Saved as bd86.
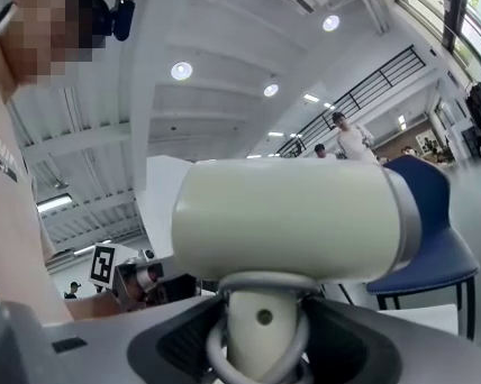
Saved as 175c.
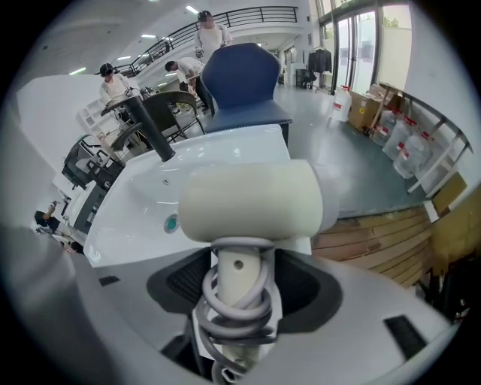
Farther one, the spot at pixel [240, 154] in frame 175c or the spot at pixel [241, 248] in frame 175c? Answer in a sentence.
Of the pair the spot at pixel [240, 154] in frame 175c and the spot at pixel [241, 248] in frame 175c, the one farther out is the spot at pixel [240, 154] in frame 175c.

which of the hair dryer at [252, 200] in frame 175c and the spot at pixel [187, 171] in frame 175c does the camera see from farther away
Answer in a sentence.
Of the hair dryer at [252, 200] in frame 175c and the spot at pixel [187, 171] in frame 175c, the camera is farther from the spot at pixel [187, 171] in frame 175c.

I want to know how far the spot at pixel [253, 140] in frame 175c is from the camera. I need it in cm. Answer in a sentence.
The spot at pixel [253, 140] in frame 175c is at a depth of 23 centimeters.

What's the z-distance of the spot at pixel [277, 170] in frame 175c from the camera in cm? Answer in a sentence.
The distance from the camera to the spot at pixel [277, 170] in frame 175c is 7 centimeters.

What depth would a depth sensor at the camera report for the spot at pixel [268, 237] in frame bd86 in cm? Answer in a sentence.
The camera is separated from the spot at pixel [268, 237] in frame bd86 by 7 centimeters.

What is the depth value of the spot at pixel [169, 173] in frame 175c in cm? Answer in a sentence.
From the lens, the spot at pixel [169, 173] in frame 175c is about 27 centimeters away.

